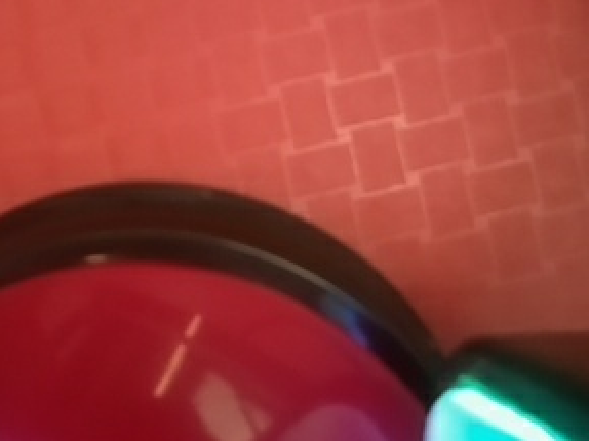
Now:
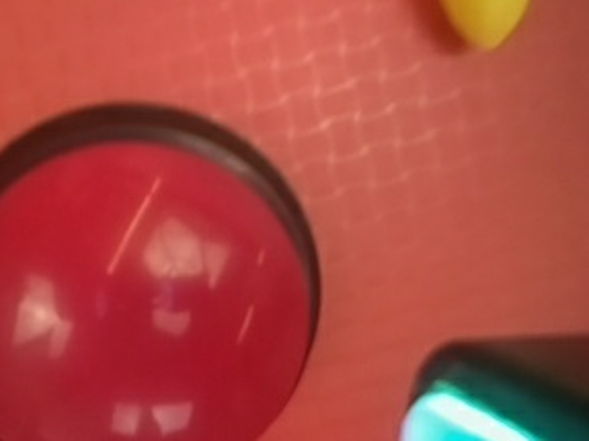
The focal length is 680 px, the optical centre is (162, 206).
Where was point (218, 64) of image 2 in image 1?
[303, 121]
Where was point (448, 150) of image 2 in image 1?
out of view
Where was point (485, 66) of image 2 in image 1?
out of view
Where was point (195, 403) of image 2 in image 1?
out of view
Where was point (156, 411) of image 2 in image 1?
out of view
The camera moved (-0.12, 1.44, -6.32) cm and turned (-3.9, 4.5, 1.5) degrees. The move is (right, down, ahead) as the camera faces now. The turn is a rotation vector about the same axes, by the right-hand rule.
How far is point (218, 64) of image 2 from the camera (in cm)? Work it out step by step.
Match in image 1: (303, 121)
Lens distortion: small
Without the rotation = (303, 121) rotated by (3.9, -4.5, -1.5) degrees = (246, 72)
Shift in x = 246 - 218 = 28 px
Pixels from centre = 246 - 162 = 84 px
Depth = (focal length * move right - pixels from centre * move ahead) / shift = (680 * (-0.12) - 84 * (-6.32)) / 28 = (-81.6 - (-530.88)) / 28 = 449.28 / 28 = 16.0 cm
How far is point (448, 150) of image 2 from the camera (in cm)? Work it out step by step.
Match in image 1: out of view, so can't triangulate
Estimated depth ~ 16.3 cm
